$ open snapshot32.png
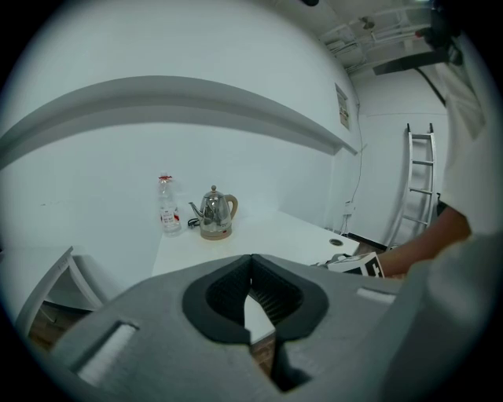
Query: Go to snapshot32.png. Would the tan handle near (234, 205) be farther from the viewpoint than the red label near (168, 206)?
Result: Yes
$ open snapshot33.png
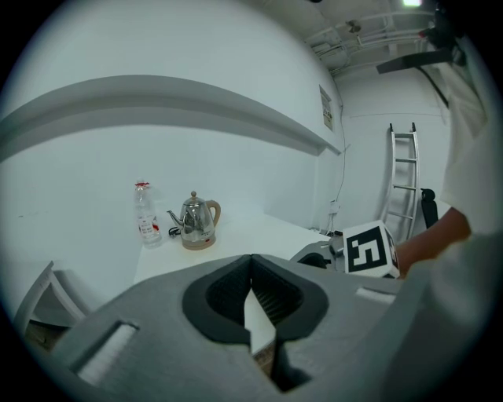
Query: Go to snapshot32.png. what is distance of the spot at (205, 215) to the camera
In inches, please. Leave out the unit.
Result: 19.6
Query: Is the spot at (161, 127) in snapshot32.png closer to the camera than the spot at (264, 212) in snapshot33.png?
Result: Yes
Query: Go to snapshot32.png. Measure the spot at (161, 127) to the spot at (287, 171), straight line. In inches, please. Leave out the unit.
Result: 32.2
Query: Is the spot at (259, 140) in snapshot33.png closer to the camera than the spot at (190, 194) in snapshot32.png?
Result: No
